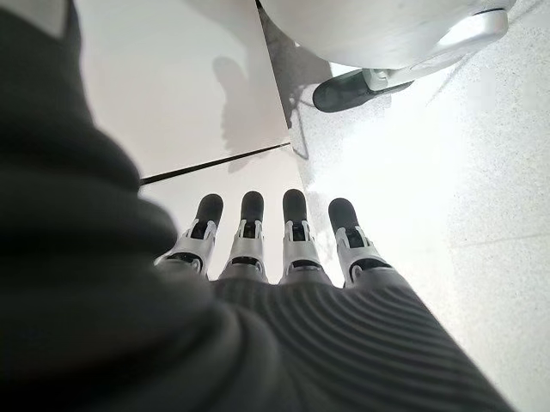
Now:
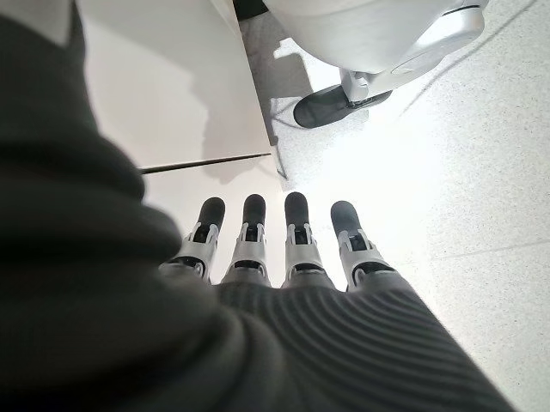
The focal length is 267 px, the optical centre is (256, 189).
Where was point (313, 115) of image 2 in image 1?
[333, 100]
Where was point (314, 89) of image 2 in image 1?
[334, 74]
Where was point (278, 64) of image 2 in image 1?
[298, 52]
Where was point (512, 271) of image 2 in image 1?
[535, 260]
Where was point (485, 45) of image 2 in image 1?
[517, 26]
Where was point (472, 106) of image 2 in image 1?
[500, 91]
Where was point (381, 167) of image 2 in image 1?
[402, 155]
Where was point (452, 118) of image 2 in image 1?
[479, 104]
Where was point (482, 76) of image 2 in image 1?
[513, 59]
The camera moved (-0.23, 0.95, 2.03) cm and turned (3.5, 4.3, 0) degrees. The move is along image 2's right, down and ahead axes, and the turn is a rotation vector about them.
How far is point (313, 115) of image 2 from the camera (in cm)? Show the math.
Same point in image 1: (333, 100)
Lens distortion: small
Corrected for the turn = (333, 100) rotated by (-3.5, -4.3, 0) degrees = (311, 119)
Shift in y = 119 - 115 = 4 px, too small to triangulate
Estimated depth ~ 51.7 cm
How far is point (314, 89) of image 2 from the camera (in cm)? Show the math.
Same point in image 1: (334, 74)
Lens distortion: small
Corrected for the turn = (334, 74) rotated by (-3.5, -4.3, 0) degrees = (311, 95)
Shift in y = 95 - 89 = 6 px, too small to triangulate
Estimated depth ~ 56.4 cm
